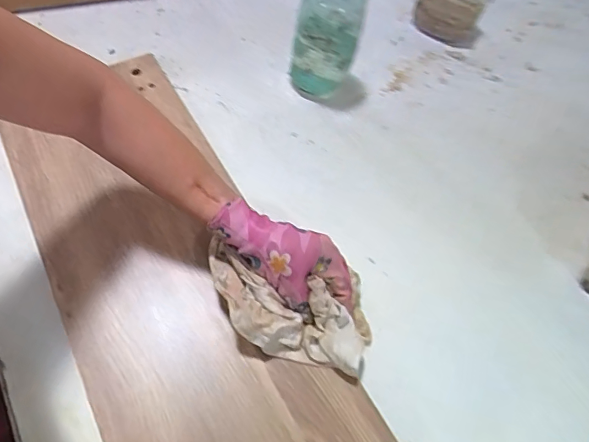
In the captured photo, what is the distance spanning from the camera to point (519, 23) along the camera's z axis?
767mm

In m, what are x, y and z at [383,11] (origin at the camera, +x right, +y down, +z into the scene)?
(0.153, -0.371, 0.786)

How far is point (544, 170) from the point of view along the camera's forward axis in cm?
62.2

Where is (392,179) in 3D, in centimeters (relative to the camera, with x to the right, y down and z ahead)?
(12.2, -5.3, 57.5)

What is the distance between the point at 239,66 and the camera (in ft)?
2.180

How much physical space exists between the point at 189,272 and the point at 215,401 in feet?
0.437

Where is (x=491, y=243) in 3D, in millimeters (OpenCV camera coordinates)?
(227, 25, 546)

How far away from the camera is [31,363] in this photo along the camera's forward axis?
0.408m

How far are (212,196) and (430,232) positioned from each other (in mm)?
276

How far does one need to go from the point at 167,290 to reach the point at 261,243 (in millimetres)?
126

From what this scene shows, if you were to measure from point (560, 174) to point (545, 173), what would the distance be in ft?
0.063

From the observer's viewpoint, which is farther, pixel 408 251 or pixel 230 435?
pixel 408 251

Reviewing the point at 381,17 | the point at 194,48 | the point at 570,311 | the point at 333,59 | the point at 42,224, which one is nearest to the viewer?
the point at 42,224

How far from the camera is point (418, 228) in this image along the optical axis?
543 mm

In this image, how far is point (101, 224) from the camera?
0.477 metres

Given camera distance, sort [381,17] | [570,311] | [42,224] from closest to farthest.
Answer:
[42,224], [570,311], [381,17]

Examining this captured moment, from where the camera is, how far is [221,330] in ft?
1.449

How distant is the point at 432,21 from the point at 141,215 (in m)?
0.552

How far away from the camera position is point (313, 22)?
542mm

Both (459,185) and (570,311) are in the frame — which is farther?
(459,185)

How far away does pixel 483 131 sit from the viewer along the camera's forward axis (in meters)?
0.642

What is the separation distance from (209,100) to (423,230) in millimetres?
340
